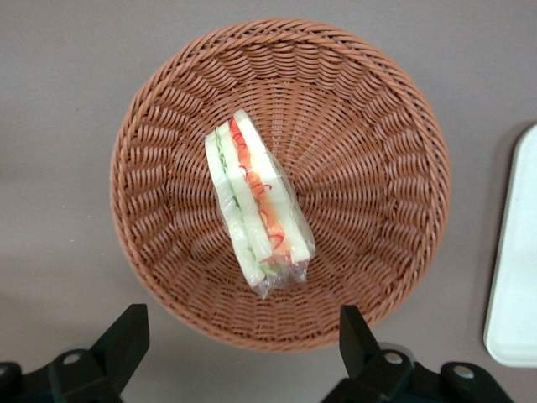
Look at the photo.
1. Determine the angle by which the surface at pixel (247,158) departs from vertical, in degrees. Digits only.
67
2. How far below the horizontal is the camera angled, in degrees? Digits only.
77
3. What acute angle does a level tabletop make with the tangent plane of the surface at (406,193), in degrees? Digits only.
61
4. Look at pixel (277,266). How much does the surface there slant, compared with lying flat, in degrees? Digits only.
12
